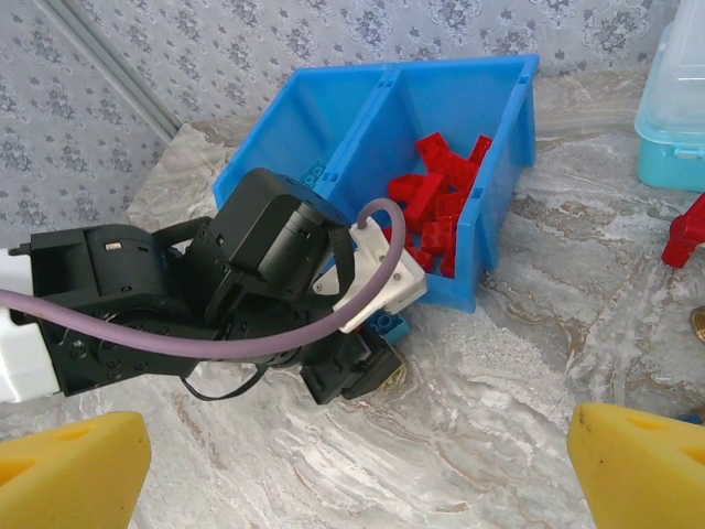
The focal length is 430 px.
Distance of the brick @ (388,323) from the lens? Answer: Around 408 mm
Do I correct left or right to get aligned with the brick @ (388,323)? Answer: Right
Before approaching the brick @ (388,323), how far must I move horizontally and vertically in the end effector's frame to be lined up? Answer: Right by 32 mm, down by 152 mm
